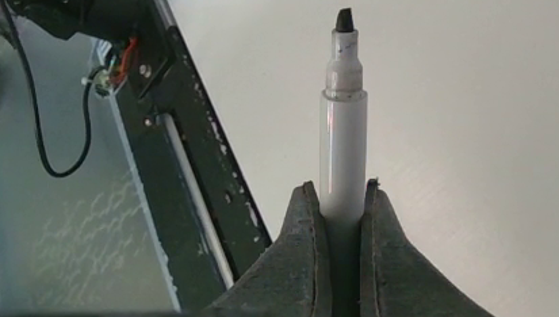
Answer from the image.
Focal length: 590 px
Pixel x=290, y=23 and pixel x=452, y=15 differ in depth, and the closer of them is pixel x=452, y=15.
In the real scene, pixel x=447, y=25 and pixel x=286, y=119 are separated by 6.3 inches, point to point.
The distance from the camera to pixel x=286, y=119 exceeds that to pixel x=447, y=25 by 4.0 inches.
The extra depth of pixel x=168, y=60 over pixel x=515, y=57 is 10.9 inches.
